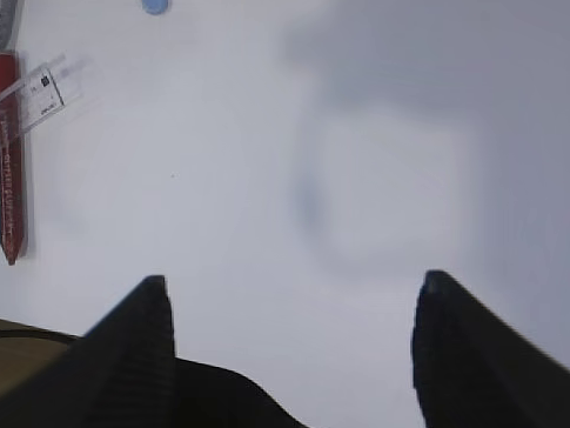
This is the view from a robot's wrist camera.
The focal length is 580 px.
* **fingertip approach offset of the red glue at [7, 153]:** 23cm
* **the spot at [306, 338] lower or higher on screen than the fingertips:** lower
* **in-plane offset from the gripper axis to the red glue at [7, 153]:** left 17cm and down 7cm
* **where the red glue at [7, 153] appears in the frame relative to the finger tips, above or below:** above
